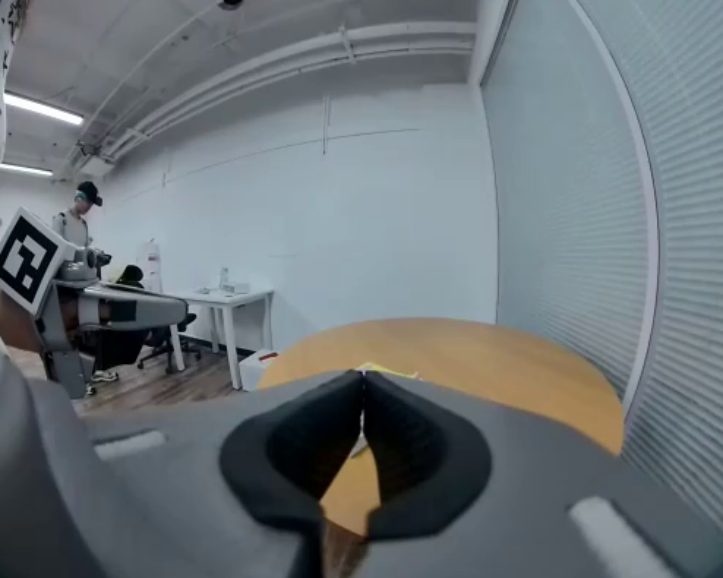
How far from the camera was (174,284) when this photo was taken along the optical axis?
2436 mm

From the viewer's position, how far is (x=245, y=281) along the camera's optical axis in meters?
2.154

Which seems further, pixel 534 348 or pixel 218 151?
pixel 218 151

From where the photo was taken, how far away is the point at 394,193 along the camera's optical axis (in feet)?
5.677

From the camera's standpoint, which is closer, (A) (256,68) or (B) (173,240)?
(A) (256,68)

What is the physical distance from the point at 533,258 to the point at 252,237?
7.582 ft

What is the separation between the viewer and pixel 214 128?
80.76 inches

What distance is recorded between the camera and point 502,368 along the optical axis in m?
0.562

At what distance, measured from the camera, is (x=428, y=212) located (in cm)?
169.5

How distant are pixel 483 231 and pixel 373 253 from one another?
3.063 feet

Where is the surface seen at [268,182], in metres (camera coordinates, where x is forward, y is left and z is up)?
(1.963, 0.945, 1.057)

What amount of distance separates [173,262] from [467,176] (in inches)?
139.42

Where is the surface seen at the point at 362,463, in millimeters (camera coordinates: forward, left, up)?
(314, 0, -283)

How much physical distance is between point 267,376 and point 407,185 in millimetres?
1711

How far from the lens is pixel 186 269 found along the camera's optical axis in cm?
235.0

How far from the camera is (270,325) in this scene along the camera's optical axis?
2.134 meters

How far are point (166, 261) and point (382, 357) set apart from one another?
3299mm

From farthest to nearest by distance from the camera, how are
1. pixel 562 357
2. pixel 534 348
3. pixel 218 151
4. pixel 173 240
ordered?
pixel 173 240 > pixel 218 151 > pixel 534 348 > pixel 562 357

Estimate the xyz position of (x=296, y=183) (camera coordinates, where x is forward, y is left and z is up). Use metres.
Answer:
(1.901, 0.626, 0.990)

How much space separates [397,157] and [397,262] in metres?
0.921

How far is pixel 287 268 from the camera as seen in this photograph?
2024 mm

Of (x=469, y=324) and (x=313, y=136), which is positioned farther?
(x=313, y=136)

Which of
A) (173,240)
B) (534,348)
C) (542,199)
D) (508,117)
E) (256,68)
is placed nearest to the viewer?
(534,348)
